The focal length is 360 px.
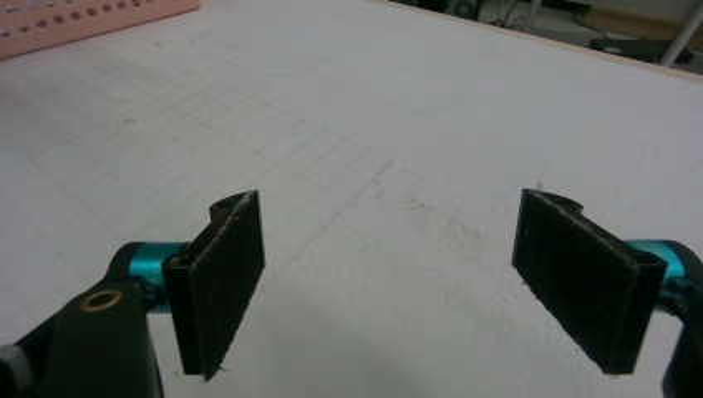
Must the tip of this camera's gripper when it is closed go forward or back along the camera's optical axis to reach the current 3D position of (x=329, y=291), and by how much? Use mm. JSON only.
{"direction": "forward", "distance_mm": 60}

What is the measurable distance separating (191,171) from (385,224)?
12.9 centimetres

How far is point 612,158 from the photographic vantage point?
0.807 ft

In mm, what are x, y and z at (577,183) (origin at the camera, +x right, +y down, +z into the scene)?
(144, -10, 228)

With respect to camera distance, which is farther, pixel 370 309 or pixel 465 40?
pixel 465 40

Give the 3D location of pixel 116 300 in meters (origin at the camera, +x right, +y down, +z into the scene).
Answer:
(-0.040, 0.017, 0.061)

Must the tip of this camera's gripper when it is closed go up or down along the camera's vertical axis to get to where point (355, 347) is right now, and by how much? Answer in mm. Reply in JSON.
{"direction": "down", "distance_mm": 57}

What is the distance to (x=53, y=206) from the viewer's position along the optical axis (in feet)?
0.685

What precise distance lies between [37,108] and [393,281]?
0.308 m

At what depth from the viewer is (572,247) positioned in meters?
0.078

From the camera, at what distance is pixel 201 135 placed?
25.9cm

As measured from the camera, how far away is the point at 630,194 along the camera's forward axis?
0.221 meters

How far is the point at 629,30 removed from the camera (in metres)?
1.897

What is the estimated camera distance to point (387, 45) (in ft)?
1.213

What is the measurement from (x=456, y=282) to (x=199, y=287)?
0.450 ft

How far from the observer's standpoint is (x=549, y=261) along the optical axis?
86 mm

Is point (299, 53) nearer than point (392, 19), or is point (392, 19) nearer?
point (299, 53)

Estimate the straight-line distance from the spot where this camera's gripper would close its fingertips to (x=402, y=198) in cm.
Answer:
10.7

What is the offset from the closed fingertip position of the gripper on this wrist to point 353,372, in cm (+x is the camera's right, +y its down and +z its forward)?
(-0.8, 6.4, 3.4)

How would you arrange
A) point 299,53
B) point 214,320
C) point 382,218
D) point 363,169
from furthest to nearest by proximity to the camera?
1. point 299,53
2. point 363,169
3. point 382,218
4. point 214,320

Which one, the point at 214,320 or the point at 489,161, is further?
the point at 489,161

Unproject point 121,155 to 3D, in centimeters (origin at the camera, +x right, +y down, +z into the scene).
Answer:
(-15.5, -2.9, 24.2)

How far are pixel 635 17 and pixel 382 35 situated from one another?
2.191m

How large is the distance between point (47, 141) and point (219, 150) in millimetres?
124

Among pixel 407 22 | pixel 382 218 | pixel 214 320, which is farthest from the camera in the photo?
pixel 407 22

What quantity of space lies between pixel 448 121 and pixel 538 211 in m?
0.195

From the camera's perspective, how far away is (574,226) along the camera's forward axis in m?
0.077
